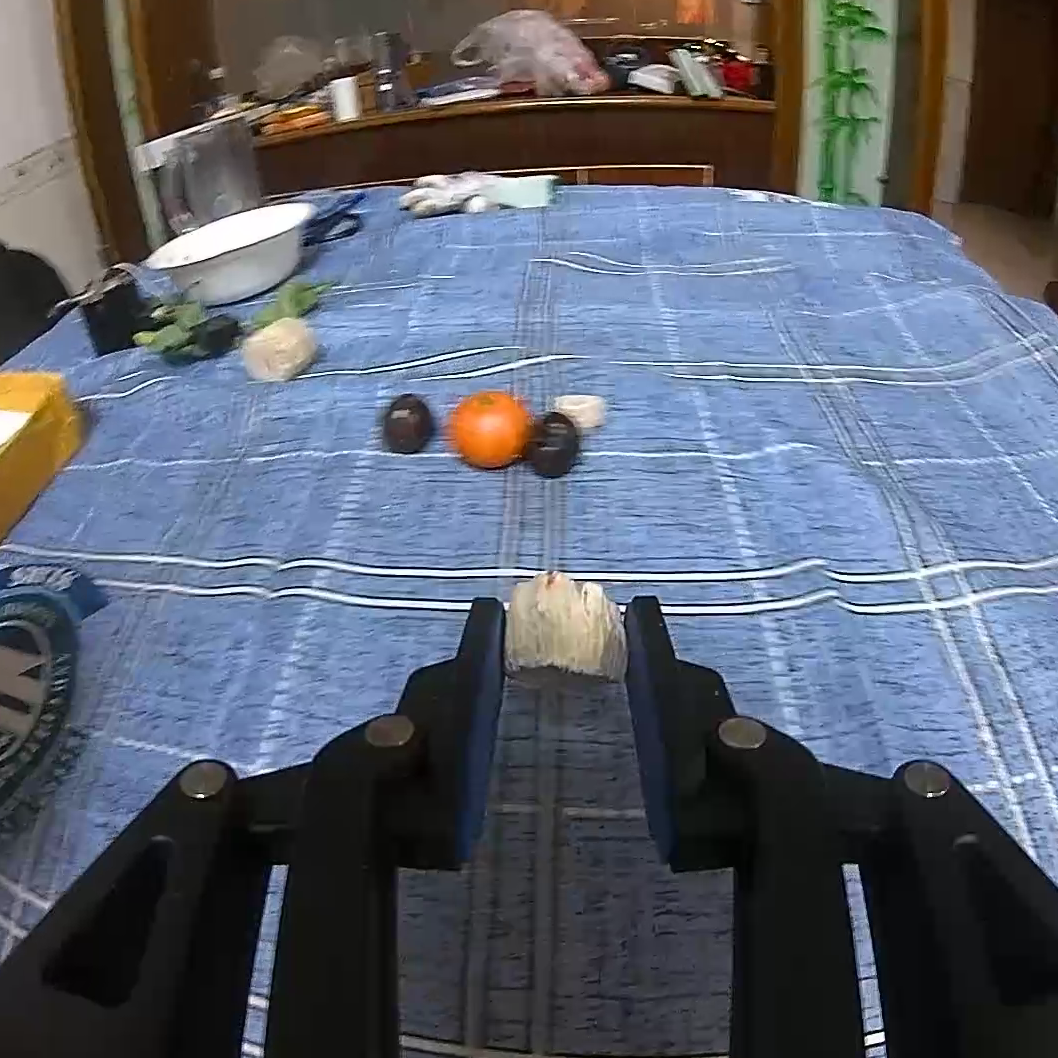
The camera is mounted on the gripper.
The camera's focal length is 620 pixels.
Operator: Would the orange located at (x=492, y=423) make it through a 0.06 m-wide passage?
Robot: yes
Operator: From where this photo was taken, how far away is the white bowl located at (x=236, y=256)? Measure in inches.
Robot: Roughly 16.1 in from the viewpoint.
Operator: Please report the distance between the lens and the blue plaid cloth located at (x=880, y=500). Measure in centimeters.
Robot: 23.1 cm from the camera.
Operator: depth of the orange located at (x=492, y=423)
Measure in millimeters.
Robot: 253 mm from the camera.
